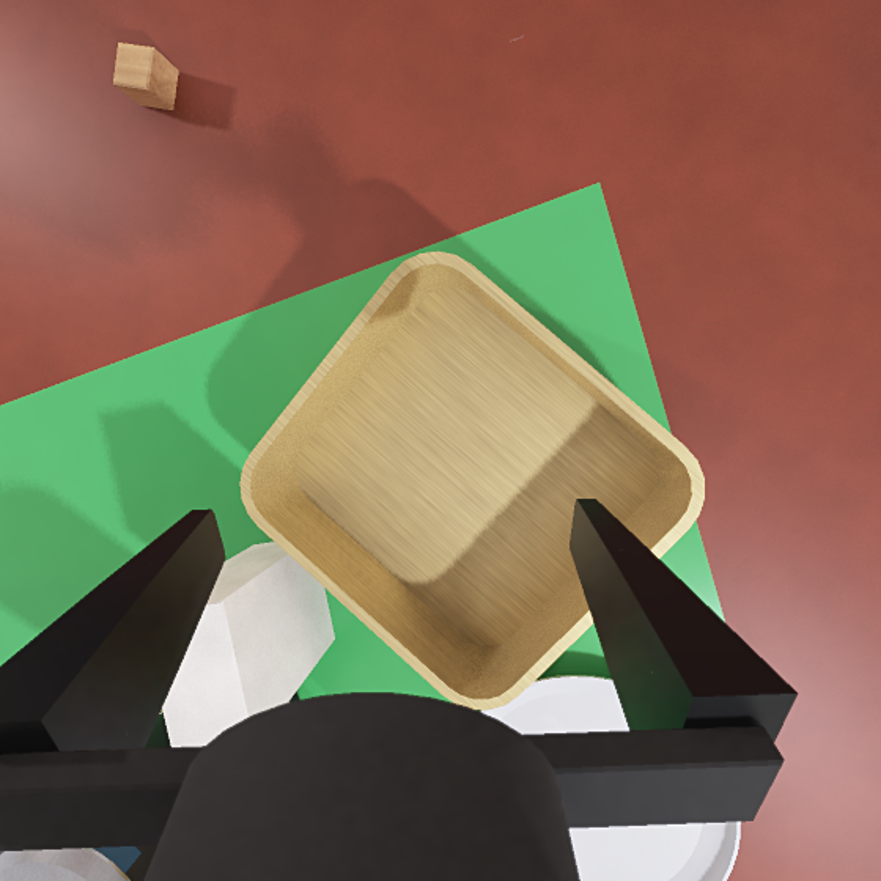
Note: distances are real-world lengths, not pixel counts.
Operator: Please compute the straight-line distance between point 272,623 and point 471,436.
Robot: 121 mm
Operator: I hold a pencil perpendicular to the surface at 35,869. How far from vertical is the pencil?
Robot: 2 deg
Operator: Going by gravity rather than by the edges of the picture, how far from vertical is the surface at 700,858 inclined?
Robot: 70 deg
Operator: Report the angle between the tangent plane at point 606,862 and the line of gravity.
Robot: 90 deg
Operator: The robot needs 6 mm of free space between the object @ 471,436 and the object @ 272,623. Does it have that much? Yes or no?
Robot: Yes
